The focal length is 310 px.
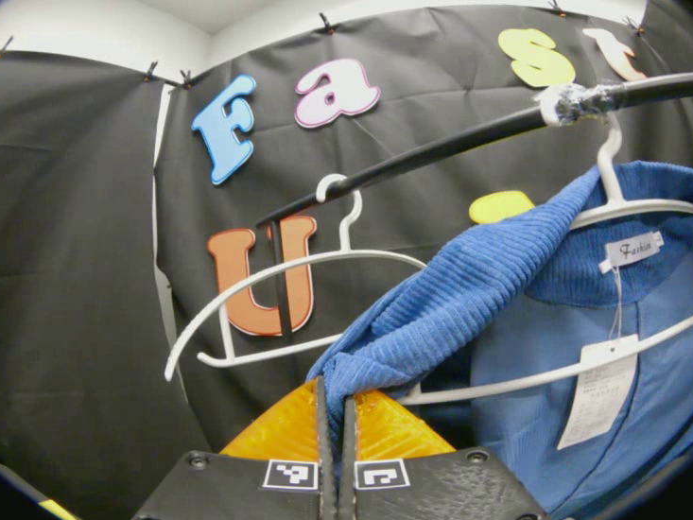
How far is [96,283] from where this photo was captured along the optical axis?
52.9cm

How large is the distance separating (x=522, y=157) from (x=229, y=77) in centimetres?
83.0

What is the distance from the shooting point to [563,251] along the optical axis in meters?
0.14

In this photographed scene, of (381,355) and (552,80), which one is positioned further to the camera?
(552,80)

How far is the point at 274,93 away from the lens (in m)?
0.66

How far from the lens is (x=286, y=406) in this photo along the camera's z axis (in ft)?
0.36

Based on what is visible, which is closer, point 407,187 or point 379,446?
point 379,446

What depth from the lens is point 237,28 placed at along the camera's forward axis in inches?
48.33

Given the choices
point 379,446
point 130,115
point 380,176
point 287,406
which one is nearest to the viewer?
point 379,446

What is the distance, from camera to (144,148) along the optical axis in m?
0.67

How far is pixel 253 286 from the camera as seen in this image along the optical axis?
25.08 inches

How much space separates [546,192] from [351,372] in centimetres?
58.9

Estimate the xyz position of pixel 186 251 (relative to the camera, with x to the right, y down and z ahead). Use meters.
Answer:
(-0.412, -0.023, 0.703)

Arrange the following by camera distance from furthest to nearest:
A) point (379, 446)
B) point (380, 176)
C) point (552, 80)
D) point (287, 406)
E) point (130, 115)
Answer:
1. point (130, 115)
2. point (552, 80)
3. point (380, 176)
4. point (287, 406)
5. point (379, 446)

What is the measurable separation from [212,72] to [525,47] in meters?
0.93

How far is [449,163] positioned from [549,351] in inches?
20.04

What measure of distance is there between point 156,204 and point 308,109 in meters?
0.52

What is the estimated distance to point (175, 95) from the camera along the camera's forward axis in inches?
29.12

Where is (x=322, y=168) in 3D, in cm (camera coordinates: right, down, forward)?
(-5.1, -22.3, 62.4)

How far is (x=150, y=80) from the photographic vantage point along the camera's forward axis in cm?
65.7

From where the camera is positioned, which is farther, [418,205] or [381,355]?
[418,205]

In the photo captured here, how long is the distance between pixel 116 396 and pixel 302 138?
84.1 centimetres

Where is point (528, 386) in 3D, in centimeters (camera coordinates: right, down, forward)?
(10.1, 8.1, 13.2)
